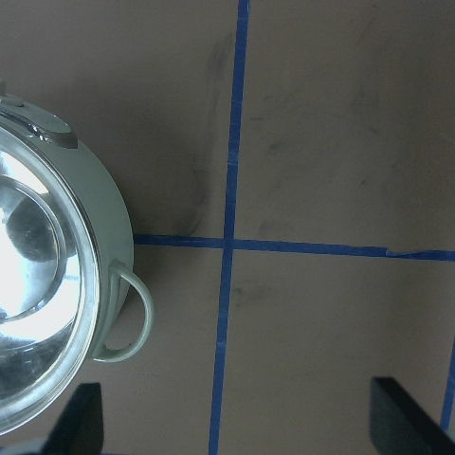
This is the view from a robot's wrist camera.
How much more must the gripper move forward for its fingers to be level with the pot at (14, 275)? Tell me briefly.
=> About 8.2 inches, forward only.
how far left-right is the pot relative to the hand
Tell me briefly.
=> 6.6 inches left to line up with the pot.
